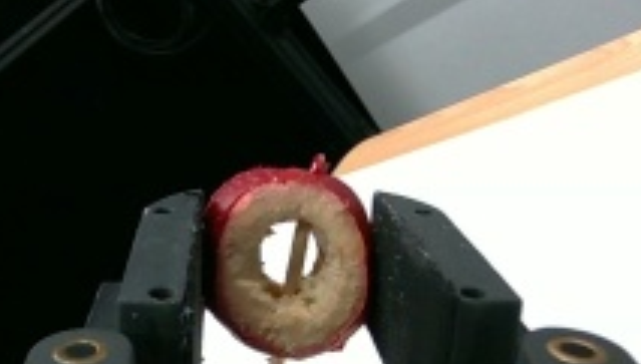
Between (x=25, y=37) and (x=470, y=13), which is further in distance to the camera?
(x=470, y=13)

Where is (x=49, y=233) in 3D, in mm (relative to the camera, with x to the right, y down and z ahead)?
(-591, 111, 1357)

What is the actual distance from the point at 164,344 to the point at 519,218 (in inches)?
12.62

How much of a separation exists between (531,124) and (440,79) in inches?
59.54

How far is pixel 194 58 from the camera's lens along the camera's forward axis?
1660mm

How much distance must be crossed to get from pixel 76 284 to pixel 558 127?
1206 mm

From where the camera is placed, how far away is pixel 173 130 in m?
1.592

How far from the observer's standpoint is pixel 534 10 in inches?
65.70

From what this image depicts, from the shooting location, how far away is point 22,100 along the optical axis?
136.8cm

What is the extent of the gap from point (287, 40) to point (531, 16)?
1.934ft

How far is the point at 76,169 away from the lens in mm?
1419

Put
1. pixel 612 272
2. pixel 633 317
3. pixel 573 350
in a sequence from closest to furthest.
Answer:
pixel 573 350, pixel 633 317, pixel 612 272

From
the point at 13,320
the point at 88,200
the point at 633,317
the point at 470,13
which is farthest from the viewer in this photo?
the point at 470,13

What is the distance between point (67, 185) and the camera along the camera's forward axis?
1400 millimetres

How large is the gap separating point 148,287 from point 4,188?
4.589ft

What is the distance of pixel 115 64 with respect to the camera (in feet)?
5.003

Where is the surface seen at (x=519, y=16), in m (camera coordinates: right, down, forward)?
(0.476, -0.403, 1.695)

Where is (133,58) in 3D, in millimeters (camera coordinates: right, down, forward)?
(-456, -301, 1559)

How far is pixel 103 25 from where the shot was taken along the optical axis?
1519 mm

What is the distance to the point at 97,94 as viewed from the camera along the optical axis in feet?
4.863

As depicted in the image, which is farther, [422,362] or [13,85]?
[13,85]

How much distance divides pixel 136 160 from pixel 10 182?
0.302 metres

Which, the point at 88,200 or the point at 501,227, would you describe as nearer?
the point at 501,227
